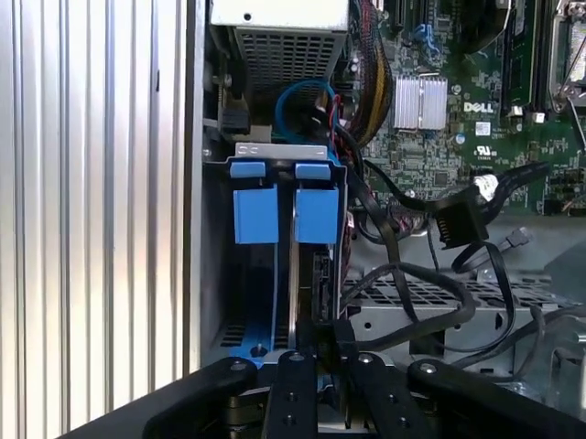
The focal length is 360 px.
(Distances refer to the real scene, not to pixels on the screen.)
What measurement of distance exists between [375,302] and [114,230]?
0.240m

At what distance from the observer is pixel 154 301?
335 millimetres

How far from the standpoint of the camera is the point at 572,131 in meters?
0.315

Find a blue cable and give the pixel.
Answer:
(298, 95)

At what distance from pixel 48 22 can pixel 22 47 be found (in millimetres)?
31

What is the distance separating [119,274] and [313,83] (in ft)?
0.802

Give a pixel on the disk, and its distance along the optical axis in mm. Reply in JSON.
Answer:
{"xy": [320, 283], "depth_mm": 184}

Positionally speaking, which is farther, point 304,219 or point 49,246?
point 49,246

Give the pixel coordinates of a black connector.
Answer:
(452,224)

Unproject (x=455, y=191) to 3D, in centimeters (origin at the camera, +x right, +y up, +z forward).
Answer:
(14.1, 2.8, 31.4)

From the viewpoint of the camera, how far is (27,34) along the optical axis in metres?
0.317

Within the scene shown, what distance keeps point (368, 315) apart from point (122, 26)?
0.323 metres

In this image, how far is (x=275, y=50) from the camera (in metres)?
0.183

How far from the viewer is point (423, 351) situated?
0.239 m

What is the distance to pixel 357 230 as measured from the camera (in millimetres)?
323

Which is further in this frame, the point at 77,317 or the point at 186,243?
the point at 77,317

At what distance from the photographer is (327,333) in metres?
0.155

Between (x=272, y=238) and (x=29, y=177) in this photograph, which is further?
(x=29, y=177)

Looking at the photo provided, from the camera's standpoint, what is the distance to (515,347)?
0.232 meters

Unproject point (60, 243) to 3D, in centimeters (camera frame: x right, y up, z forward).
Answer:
(-21.3, -1.8, 32.8)
